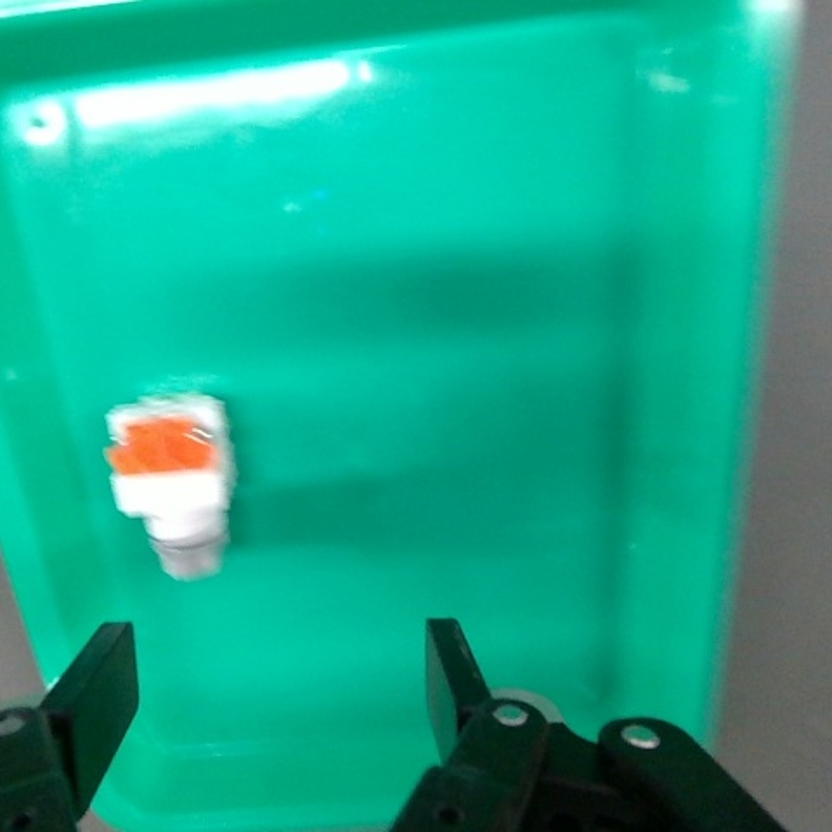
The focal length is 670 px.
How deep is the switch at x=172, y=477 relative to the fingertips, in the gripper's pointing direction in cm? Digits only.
7.0

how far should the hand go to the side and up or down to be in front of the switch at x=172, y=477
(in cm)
left: 4.2; up: 3.8

